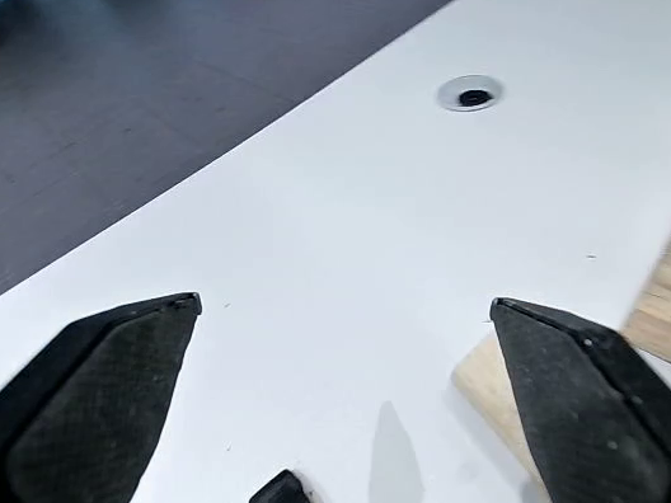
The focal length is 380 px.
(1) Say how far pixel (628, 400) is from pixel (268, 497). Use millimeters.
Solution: 169mm
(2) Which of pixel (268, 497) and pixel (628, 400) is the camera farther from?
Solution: pixel (268, 497)
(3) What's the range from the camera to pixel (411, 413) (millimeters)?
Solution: 192mm
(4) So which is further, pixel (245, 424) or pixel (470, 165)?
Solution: pixel (470, 165)
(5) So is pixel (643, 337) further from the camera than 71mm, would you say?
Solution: yes
